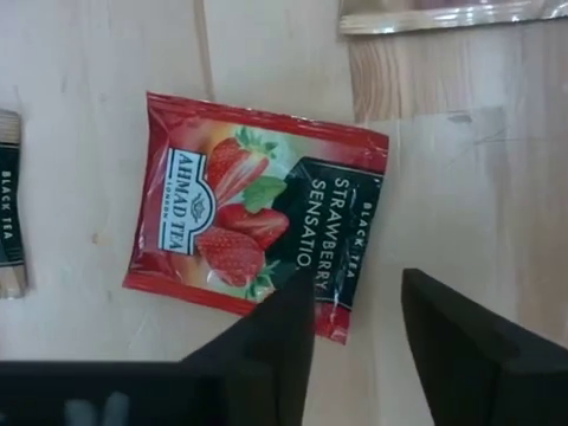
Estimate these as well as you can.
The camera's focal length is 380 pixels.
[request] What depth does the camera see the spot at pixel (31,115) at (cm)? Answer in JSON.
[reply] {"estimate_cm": 14.5}
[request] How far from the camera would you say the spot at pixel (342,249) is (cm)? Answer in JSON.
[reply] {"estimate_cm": 11.8}
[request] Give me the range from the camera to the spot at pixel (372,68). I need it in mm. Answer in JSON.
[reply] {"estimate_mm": 115}
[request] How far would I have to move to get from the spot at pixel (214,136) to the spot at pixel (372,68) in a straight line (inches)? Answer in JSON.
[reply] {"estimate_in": 2.1}
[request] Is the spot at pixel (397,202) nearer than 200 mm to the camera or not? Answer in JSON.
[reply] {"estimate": true}
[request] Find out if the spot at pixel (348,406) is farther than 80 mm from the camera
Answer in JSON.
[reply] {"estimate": true}
